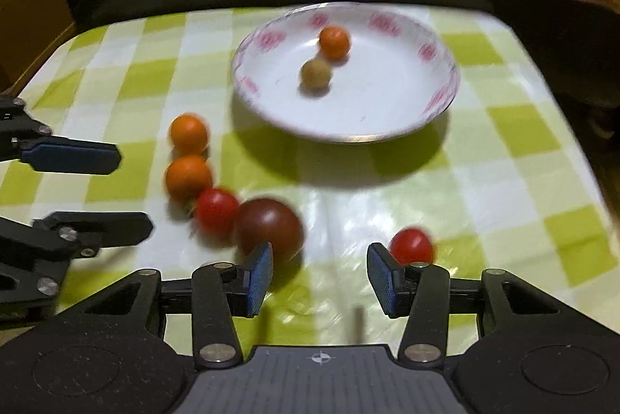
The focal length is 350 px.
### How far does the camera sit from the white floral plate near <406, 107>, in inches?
The depth is 11 in.

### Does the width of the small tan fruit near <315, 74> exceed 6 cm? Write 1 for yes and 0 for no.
0

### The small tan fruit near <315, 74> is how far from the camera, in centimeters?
About 28 cm from the camera.

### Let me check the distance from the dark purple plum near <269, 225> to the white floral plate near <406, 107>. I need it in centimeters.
The distance is about 15 cm.

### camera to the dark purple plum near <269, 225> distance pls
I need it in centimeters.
That's 18 cm.

